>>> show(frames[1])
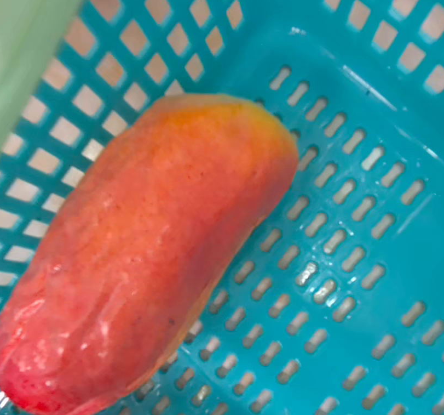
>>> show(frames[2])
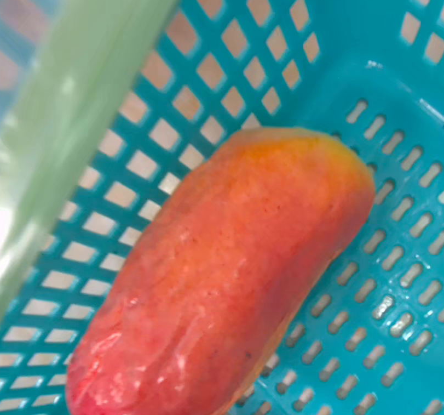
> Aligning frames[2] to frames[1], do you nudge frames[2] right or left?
left
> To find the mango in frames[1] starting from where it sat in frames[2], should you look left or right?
left
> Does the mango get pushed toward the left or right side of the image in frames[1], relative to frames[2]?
left
